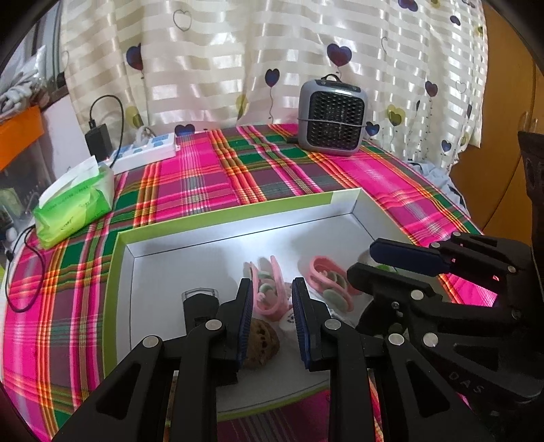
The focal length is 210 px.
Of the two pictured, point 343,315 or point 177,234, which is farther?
point 177,234

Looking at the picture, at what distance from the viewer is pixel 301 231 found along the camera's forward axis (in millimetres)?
203

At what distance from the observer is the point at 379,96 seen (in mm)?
430

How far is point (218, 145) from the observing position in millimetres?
362

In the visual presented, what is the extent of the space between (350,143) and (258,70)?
24.2 cm

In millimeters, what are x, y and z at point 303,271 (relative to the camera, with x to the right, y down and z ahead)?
(27, 34, 172)

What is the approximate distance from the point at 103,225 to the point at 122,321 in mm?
150

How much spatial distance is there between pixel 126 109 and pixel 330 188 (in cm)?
41.7

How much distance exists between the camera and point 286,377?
0.110m

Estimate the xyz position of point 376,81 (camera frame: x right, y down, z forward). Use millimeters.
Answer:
(273, -390, 394)

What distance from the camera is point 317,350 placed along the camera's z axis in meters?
0.068

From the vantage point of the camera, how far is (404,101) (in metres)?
0.472

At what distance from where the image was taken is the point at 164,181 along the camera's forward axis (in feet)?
0.875

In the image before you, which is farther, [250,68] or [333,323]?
[250,68]

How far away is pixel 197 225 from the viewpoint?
16.9 cm

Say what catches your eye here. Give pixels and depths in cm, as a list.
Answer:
- grey heater (332, 116): 29.4 cm
- pink clip (269, 296): 14.9 cm

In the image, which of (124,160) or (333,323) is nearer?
(333,323)

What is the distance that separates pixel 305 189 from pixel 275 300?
6.33 inches
